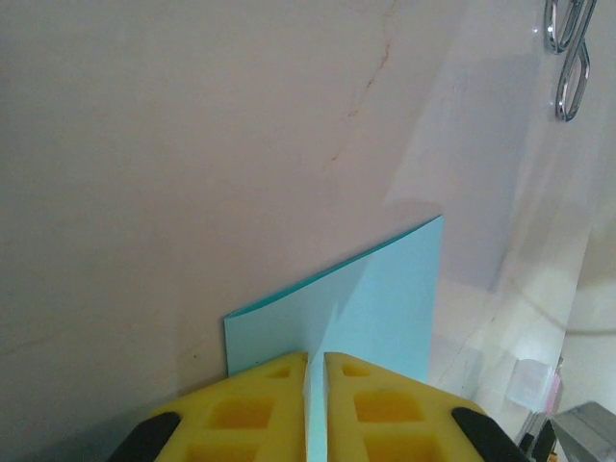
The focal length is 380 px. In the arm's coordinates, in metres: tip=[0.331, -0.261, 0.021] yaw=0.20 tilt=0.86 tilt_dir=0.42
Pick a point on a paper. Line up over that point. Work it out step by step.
Paper: pixel (364, 308)
Where the gripper would land: (300, 363)
Offset right in the image ≈ 0.027 m
Offset up in the image ≈ 0.005 m
Image right, in the arm's axes = (cos(yaw), sin(yaw)) = (cos(0.20), sin(0.20)) = (0.980, 0.199)
Image up, in the arm's axes = (-sin(yaw), cos(yaw)) = (-0.199, 0.980)
Move = offset right * image right + offset up * image up = 0.027 * (0.980, 0.199) + 0.005 * (-0.199, 0.980) = (0.025, 0.010) m
New position = tip + move = (0.331, -0.261) + (0.025, 0.010) = (0.356, -0.251) m
Distance to move = sqrt(0.025^2 + 0.010^2) = 0.027 m
Already lined up (within 0.02 m)? 0.027 >= 0.02, so no
